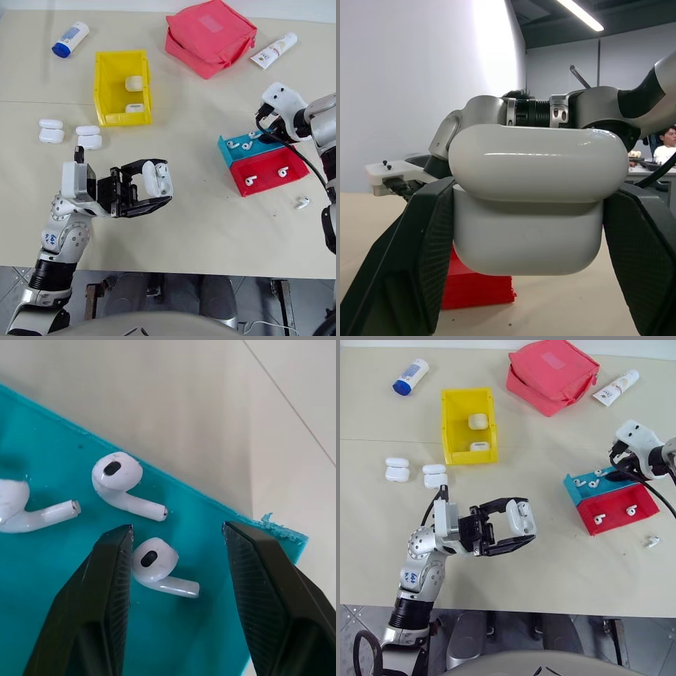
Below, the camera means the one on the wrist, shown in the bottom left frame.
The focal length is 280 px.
Depth to the short stem located at 180,586, please. (Unit: centimetres) Tell me briefly.
Answer:
11.0 cm, roughly.
How far from the spot at pixel 275,663 is the short stem located at 180,586 (centimetres)? Tell me briefly.
Answer:
About 5.2 cm.
The spot at pixel 103,574 to the spot at pixel 180,524, how far (centimetres)? Tell me briefly.
Answer:
Close to 6.0 cm.
Let me know the depth of the spot at pixel 103,574. (Unit: centimetres) Answer in a sentence.
Answer:
The camera is 6.6 cm from the spot at pixel 103,574.
Please compare the spot at pixel 122,546 and the spot at pixel 51,451 and say which is nearer to the camera. Tell me briefly.
Answer:
Looks like the spot at pixel 122,546.
How far is the spot at pixel 275,663 from me, looking through this camera (centimetres)? Answer in a sentence.
Answer:
It's 6.2 cm away.
Give me the range from the camera to the spot at pixel 180,524. (Unit: centimetres) Tell me briefly.
Answer:
Around 12.2 cm.
Who's closer to the camera, the spot at pixel 271,432 or the spot at pixel 255,595? Answer in a sentence.
Answer:
That would be the spot at pixel 255,595.
